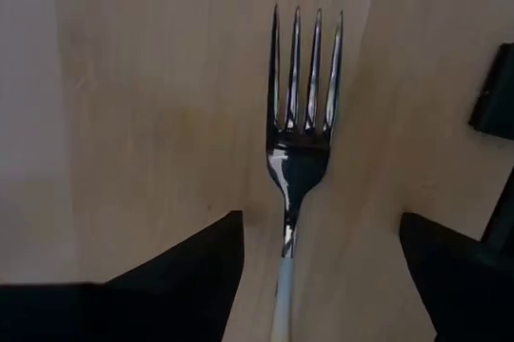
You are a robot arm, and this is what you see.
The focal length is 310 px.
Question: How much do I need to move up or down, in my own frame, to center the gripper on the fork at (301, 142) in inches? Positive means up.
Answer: 1.2

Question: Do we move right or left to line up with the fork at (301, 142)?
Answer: left

